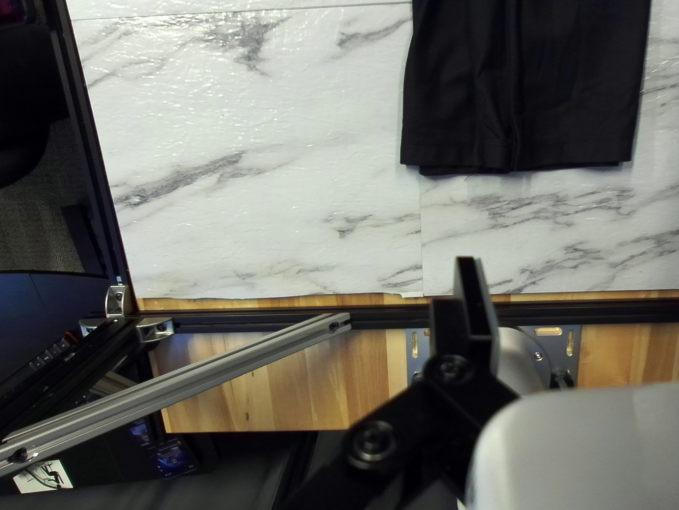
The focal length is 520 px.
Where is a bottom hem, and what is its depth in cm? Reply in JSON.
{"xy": [519, 162], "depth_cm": 48.0}
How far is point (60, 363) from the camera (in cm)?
46.1
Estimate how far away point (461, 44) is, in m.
0.455
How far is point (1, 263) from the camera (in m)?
1.531
